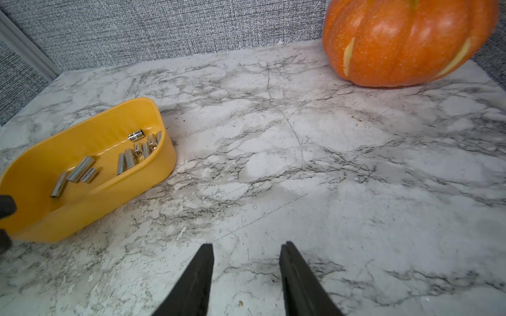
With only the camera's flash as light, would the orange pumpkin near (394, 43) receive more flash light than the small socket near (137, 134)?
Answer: Yes.
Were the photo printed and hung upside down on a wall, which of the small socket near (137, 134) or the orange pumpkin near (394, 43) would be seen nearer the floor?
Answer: The orange pumpkin.
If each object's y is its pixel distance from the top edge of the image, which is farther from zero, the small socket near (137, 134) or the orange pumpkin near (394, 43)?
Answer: The small socket.
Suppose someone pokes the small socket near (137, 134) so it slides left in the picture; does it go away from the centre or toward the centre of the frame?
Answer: Away from the centre.
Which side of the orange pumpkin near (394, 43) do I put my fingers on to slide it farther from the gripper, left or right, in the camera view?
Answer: Left.
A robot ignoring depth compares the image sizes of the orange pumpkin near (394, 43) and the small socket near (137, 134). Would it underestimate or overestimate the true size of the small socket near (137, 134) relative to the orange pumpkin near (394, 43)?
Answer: Underestimate.
